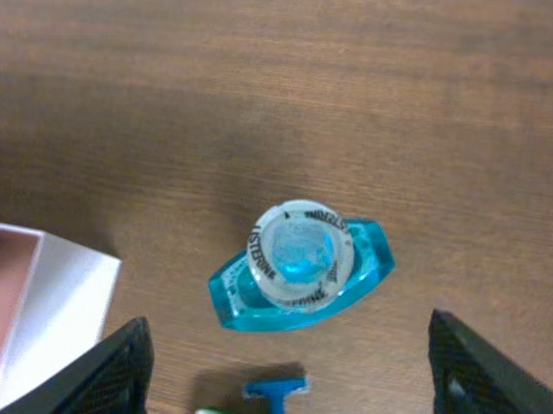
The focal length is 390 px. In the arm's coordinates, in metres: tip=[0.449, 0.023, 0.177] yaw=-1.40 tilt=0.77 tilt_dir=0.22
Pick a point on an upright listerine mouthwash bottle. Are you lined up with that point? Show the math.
Upright listerine mouthwash bottle: at (302, 267)
Spot straight below the gripper: (282, 336)
Error right in the picture ≈ 0.007 m
Error up in the picture ≈ 0.019 m
Picture right, in the arm's axes = (cos(yaw), sin(yaw)) = (cos(-1.40), sin(-1.40)) = (0.170, -0.985)
Picture up, in the arm's axes = (-sin(yaw), cos(yaw)) = (0.985, 0.170)
Move = error right × picture right + error up × picture up = 0.007 × (0.170, -0.985) + 0.019 × (0.985, 0.170) = (0.020, -0.004) m
New position = tip + move = (0.449, 0.023) + (0.020, -0.004) = (0.469, 0.019) m
Length of the move = √(0.020² + (-0.004)²) = 0.02040 m
Lined up (within 0.02 m)? 0.02040 ≥ 0.02, so no
